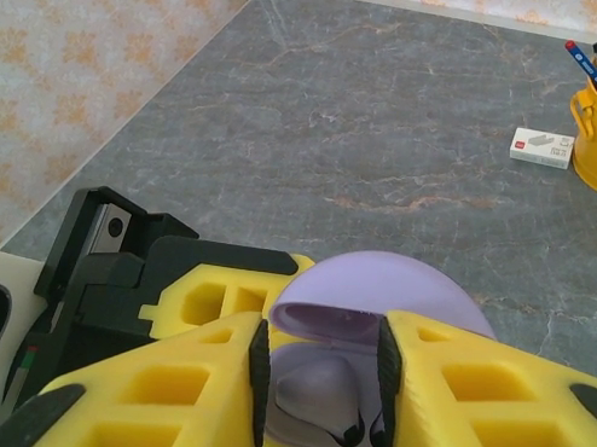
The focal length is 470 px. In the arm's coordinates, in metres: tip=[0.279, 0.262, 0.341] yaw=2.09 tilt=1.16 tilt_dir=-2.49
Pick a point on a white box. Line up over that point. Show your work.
White box: pixel (534, 146)
Spot straight below the gripper: (340, 351)
Gap right in the image ≈ 0.125 m
Gap up in the image ≈ 0.272 m
Image right, in the arm's axes = (cos(yaw), sin(yaw)) = (cos(2.09), sin(2.09)) = (-0.496, 0.868)
Image up, in the arm's axes = (-sin(yaw), cos(yaw)) = (-0.868, -0.496)
Move = gap right × image right + gap up × image up = 0.125 × (-0.496, 0.868) + 0.272 × (-0.868, -0.496) = (-0.298, -0.026) m
New position = tip + move = (0.279, 0.262) + (-0.298, -0.026) = (-0.019, 0.236) m
Distance to move = √((-0.298)² + (-0.026)²) = 0.299 m
Lined up before the move (within 0.02 m)? 0.299 ≥ 0.02, so no
